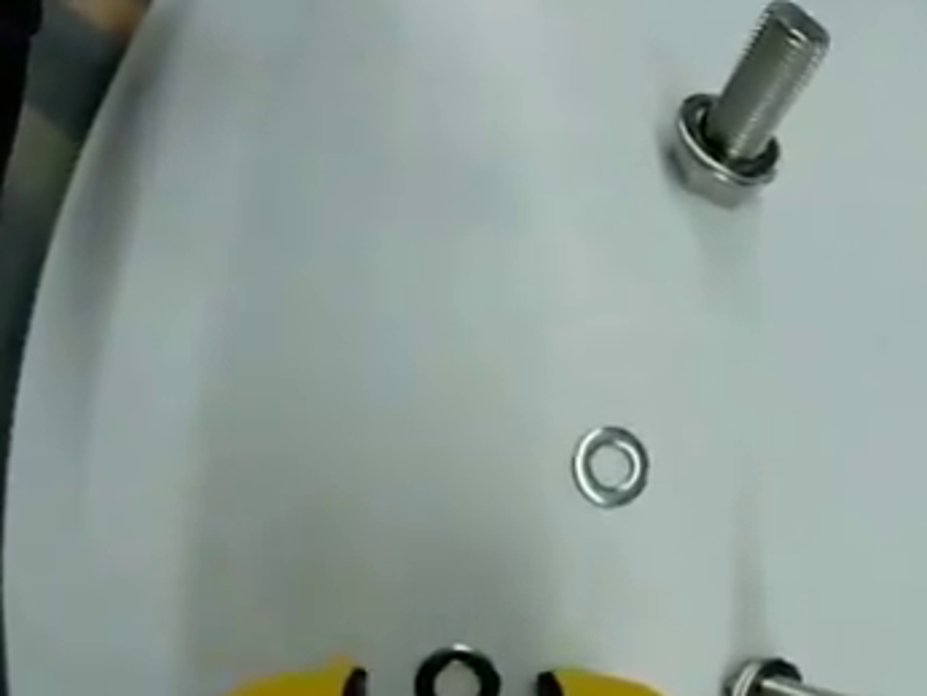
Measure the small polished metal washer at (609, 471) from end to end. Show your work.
True size ≈ 1.9 cm
Opposite edges: (609, 428), (609, 506)
Apparent size = 506 − 428 = 78 px
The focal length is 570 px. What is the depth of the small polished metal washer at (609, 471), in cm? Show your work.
Distance = focal length × true size ÷ apparent size = 570 × 1.9 ÷ 78 = 13.9 cm
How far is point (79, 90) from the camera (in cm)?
17.4
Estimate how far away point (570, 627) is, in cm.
12.2
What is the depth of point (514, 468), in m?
0.131
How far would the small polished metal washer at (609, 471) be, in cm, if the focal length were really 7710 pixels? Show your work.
Distance = focal length × true size ÷ apparent size = 7710 × 1.9 ÷ 78 = 187.8 cm
